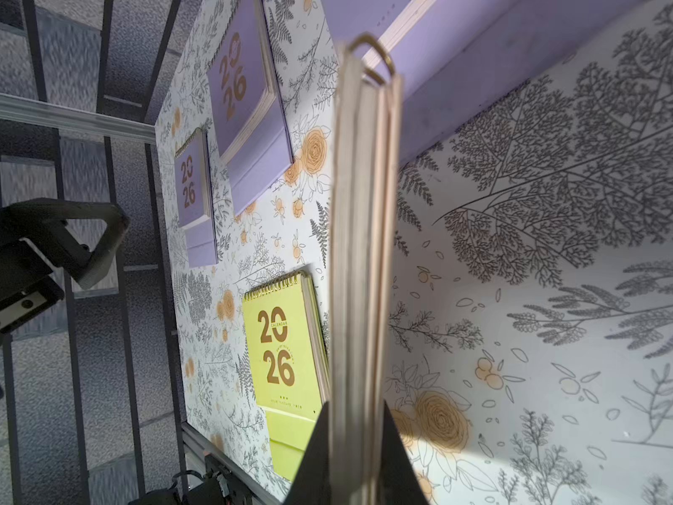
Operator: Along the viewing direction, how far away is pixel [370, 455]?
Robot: Pixel [370, 455] sits about 2.5 inches away.
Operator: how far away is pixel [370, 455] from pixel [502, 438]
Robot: approx 5.7 inches
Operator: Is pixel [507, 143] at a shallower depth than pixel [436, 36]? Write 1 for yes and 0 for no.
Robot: 1
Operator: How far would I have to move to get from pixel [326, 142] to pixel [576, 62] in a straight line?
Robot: Around 7.1 inches.
